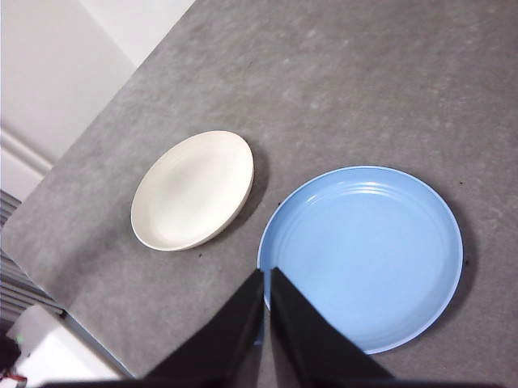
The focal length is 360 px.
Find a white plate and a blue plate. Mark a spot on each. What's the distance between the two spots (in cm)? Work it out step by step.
White plate: at (193, 191), depth ≈ 53.9 cm
Blue plate: at (366, 240), depth ≈ 38.0 cm
Offset across the image ≈ 21.8 cm
Depth offset = 53.9 − 38.0 = 15.9 cm
Distance = √(offset across the image² + depth offset²) = √(21.8² + 15.9²) = 27.0 cm
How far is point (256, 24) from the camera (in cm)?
73.3
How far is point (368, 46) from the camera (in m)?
0.555
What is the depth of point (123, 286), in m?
0.497
